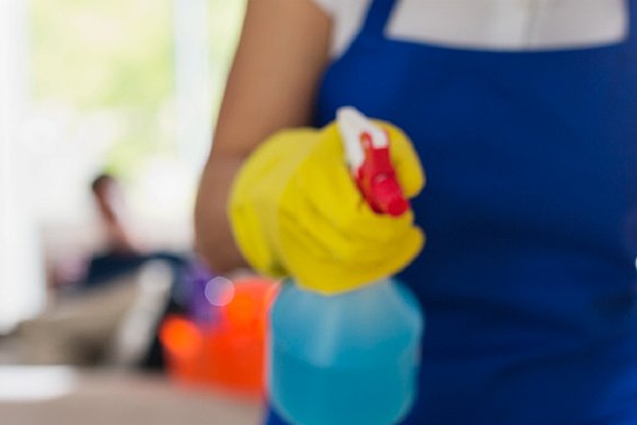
- Which lies at a shorter distance from the camera: the orange container or the spray bottle @ (348, 328)?
= spray bottle
